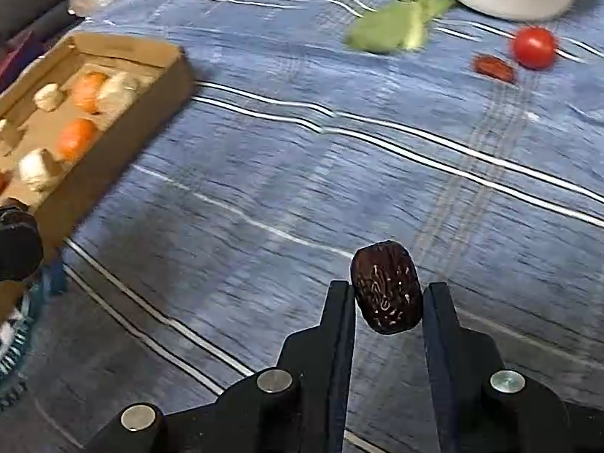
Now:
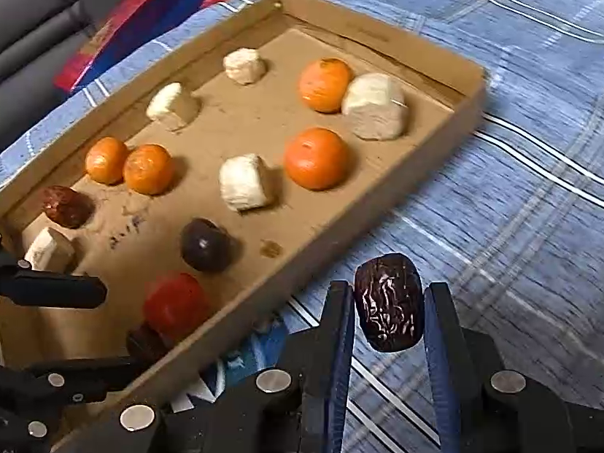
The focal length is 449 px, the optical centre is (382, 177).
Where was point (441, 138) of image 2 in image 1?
[147, 101]
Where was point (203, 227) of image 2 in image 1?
[12, 204]
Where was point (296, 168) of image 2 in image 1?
[66, 149]
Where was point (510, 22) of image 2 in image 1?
[240, 11]
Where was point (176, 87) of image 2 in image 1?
[3, 122]
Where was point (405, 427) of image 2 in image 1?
[123, 300]
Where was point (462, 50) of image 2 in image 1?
[191, 42]
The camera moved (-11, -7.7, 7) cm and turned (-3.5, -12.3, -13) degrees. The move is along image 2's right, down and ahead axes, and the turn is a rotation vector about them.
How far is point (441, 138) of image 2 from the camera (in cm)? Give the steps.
In image 1: (147, 101)
Lens distortion: too large to triangulate
Depth by eye ≈ 22.5 cm
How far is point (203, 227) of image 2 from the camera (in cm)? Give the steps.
In image 1: (12, 204)
Lens distortion: too large to triangulate
Depth by eye ≈ 21.1 cm
